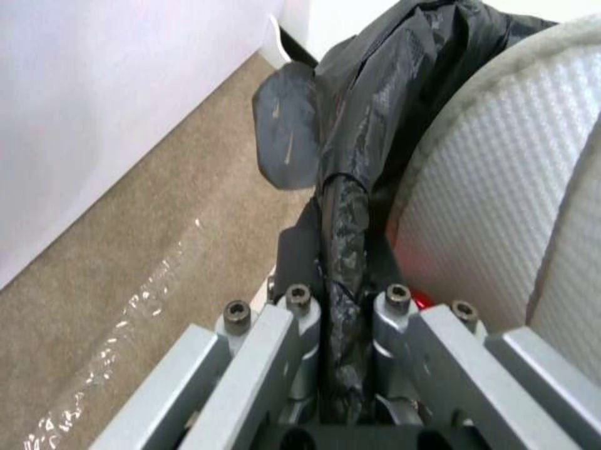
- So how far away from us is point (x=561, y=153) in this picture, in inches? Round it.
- 5 in
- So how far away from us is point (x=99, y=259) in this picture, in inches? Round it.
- 21 in
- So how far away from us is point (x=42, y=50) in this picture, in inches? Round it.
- 13 in
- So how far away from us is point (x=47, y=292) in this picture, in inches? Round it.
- 19 in
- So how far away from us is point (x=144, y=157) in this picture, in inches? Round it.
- 26 in
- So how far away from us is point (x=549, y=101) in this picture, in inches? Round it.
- 5 in
